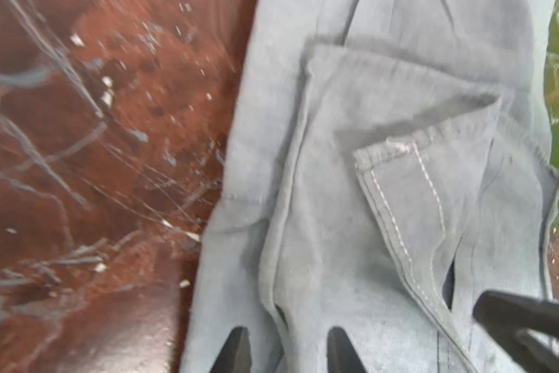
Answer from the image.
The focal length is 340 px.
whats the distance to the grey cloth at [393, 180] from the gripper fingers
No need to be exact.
About 3 in.
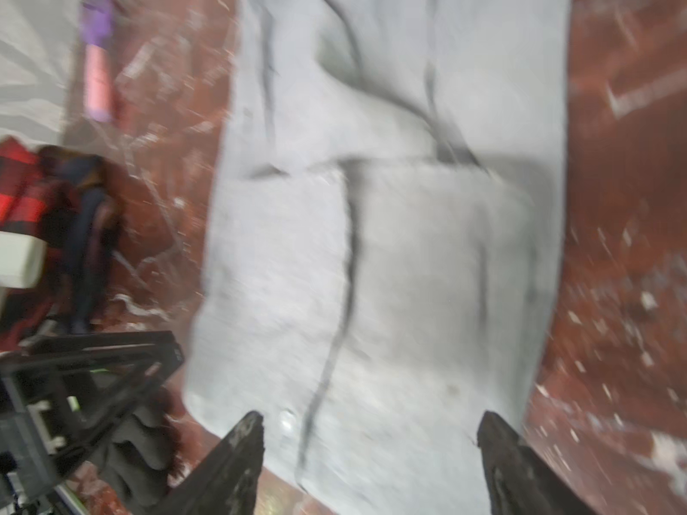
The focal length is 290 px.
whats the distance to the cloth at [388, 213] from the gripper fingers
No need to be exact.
About 4 in.
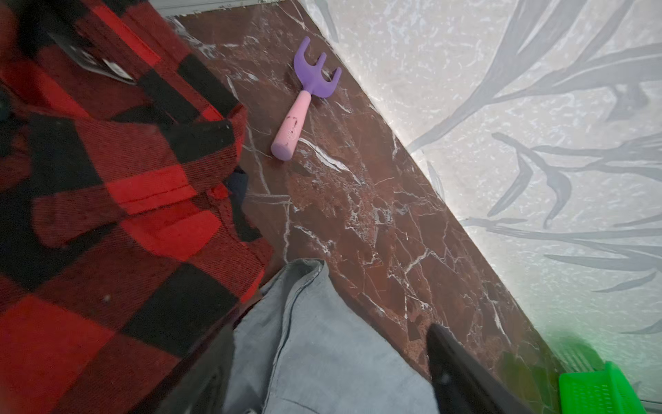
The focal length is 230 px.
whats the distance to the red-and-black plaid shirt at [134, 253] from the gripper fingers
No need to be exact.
About 4 in.
